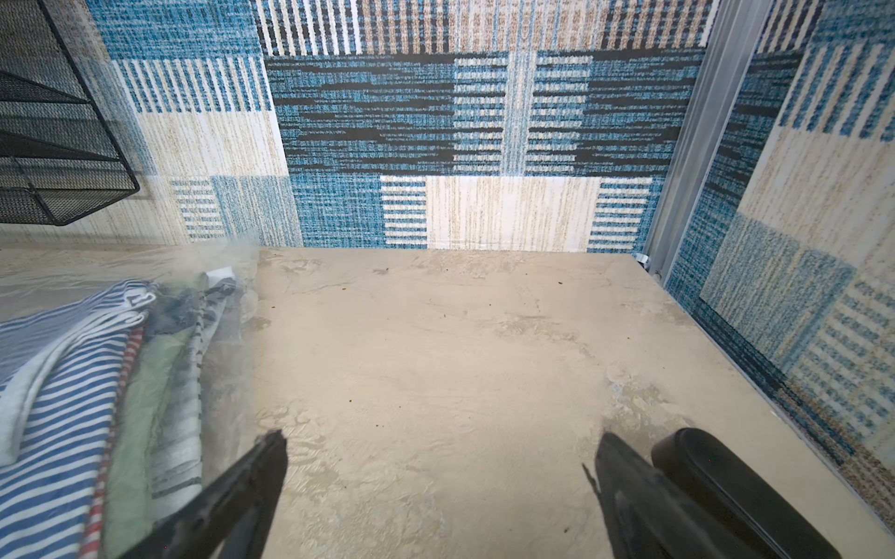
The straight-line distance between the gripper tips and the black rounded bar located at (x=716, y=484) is 148 mm.
